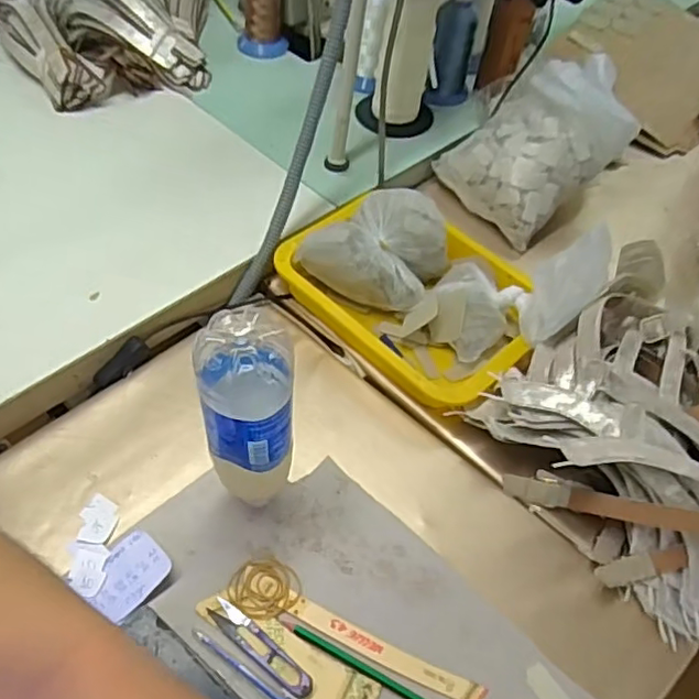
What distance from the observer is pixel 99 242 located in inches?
27.26

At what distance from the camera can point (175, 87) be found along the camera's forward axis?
0.892 m

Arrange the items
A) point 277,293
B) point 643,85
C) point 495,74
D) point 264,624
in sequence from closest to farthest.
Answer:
point 264,624
point 277,293
point 495,74
point 643,85

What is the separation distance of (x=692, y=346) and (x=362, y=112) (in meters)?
0.501

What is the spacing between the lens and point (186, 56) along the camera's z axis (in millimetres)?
892

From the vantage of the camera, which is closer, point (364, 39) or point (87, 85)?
point (87, 85)

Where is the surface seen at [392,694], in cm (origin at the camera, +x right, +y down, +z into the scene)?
(3.2, 26.0, 45.4)

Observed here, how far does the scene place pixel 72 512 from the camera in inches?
20.54

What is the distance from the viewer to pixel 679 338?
2.247 feet

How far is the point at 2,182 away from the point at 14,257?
0.121 meters

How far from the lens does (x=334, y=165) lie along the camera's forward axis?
2.696ft

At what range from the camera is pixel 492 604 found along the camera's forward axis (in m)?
0.507

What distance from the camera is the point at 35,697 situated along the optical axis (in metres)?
0.235

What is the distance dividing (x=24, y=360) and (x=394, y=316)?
1.200 feet

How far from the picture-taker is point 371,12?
35.36 inches

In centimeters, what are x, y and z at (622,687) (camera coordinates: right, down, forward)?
(20.8, 26.1, 48.0)

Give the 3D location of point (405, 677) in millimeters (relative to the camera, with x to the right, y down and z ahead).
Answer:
(42, 252, 465)

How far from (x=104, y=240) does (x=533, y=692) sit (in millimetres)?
587

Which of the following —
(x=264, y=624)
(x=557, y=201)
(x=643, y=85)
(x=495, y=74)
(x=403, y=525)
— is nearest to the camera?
(x=264, y=624)

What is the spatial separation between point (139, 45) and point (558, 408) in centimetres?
67.5

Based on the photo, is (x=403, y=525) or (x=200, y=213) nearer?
(x=403, y=525)

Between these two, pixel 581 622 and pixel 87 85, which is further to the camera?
pixel 87 85

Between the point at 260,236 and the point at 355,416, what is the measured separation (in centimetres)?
22.2
